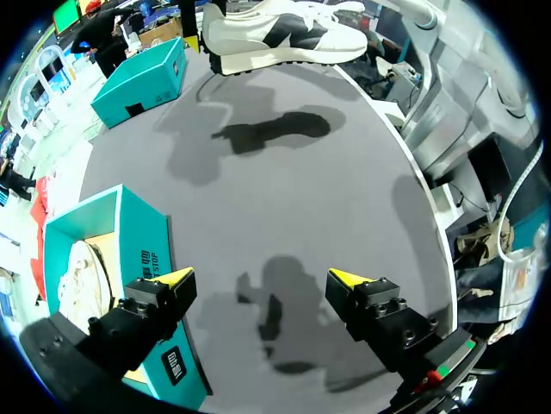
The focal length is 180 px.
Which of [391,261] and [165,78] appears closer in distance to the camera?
[391,261]

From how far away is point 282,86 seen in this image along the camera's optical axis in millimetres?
473

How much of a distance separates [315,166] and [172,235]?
314 millimetres

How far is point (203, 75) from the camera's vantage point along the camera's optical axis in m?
0.504

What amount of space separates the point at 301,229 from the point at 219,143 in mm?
255

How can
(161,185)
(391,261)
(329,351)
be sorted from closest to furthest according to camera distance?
(329,351) < (391,261) < (161,185)

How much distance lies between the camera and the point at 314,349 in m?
0.236

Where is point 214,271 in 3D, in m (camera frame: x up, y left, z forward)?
(-0.109, 0.093, 0.284)

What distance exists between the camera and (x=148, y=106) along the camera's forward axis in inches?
16.70

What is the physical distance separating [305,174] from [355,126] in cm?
23.1

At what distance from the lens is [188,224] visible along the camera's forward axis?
0.311 meters

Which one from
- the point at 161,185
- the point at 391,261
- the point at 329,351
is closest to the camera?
the point at 329,351

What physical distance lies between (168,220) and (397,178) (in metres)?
0.521

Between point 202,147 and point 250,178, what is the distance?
141mm

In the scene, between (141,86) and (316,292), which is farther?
(141,86)

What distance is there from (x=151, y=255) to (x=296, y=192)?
0.274m

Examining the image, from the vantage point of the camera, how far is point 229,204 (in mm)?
328

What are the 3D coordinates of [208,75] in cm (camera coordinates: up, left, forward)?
(46.9, 22.0, 50.3)

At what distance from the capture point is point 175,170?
0.353m

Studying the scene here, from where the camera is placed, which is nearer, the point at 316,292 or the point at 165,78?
the point at 316,292

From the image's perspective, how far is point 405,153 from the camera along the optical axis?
0.410 m

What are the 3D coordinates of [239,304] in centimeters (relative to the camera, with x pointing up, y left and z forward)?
(-15.9, 5.0, 26.6)

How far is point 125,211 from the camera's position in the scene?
184 mm
